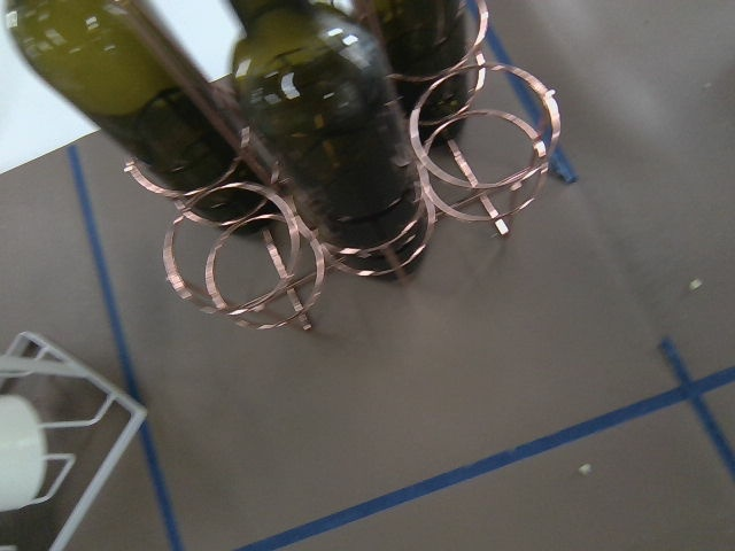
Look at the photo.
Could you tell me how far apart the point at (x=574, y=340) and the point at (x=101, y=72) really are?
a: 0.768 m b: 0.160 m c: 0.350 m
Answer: c
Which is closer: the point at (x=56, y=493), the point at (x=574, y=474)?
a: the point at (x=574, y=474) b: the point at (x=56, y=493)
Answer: a
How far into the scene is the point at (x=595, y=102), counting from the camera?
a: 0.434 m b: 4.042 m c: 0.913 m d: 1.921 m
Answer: a
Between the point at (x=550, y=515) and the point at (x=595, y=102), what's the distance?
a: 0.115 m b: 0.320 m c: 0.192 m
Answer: b
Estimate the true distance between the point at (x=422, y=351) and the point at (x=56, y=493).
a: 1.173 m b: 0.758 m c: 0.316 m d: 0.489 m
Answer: c
